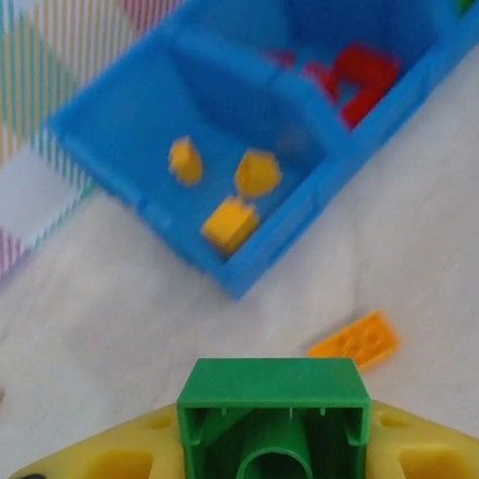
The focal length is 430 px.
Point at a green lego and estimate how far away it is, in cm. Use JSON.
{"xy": [274, 429], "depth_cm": 7.6}
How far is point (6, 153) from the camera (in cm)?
44.5
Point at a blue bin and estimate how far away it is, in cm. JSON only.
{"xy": [198, 79], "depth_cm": 43.0}
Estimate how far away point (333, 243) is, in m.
0.388
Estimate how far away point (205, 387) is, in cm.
7.4
